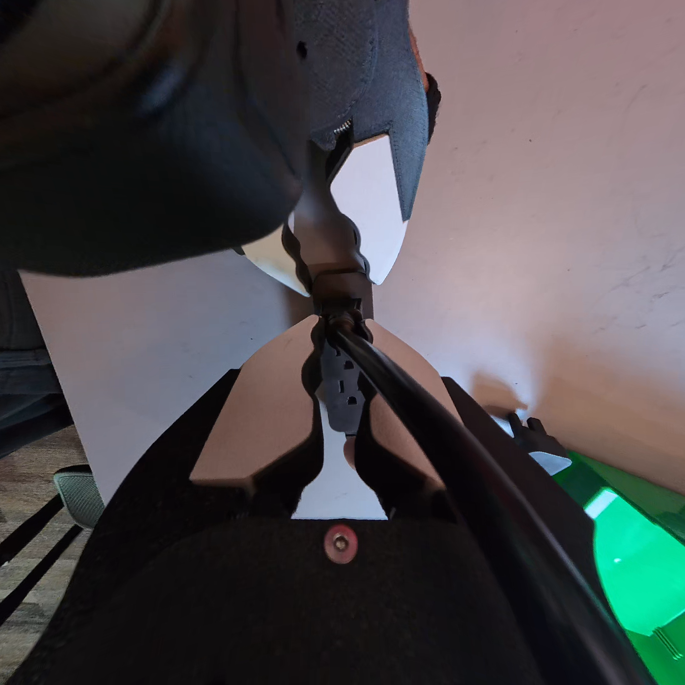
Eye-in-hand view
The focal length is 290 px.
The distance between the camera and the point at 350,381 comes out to 7 in.
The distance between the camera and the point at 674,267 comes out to 8 in.
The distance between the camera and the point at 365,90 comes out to 3 in.
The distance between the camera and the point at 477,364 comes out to 9 in.
